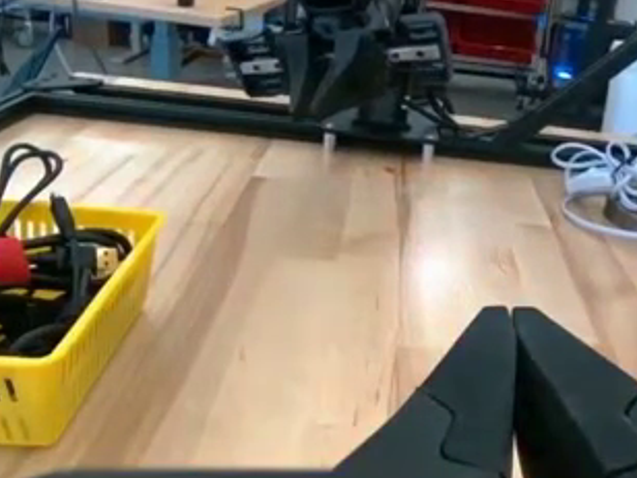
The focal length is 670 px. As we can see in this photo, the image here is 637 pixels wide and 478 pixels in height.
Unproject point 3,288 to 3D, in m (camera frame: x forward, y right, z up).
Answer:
(0.371, -0.154, -0.025)

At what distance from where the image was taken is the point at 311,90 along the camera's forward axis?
500 millimetres

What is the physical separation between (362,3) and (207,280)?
0.239 m

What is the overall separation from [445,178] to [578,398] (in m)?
0.656

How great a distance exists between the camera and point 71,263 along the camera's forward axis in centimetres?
39.0

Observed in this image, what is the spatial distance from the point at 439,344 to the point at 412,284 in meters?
0.079

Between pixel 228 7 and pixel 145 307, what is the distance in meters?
1.916

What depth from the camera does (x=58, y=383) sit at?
0.312 m

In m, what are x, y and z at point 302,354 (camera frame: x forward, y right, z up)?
(0.408, -0.007, -0.069)

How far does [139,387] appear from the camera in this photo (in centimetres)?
37.1

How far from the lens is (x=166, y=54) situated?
2.561 meters

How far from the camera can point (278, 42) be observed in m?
0.542

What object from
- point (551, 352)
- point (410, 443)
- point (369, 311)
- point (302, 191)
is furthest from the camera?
point (302, 191)

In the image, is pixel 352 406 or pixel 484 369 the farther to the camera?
pixel 352 406

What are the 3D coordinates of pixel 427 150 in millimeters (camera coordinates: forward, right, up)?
(772, 127, 104)

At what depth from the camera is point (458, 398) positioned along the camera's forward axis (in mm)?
72

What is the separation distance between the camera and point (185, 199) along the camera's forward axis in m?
0.621

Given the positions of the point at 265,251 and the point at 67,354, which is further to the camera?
the point at 265,251

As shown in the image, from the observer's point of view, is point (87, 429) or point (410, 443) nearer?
point (410, 443)

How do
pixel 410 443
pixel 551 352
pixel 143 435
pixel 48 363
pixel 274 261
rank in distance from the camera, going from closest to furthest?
pixel 410 443 < pixel 551 352 < pixel 48 363 < pixel 143 435 < pixel 274 261

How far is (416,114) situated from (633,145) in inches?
10.96

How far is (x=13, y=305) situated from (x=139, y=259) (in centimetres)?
6.3

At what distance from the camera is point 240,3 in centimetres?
232.7
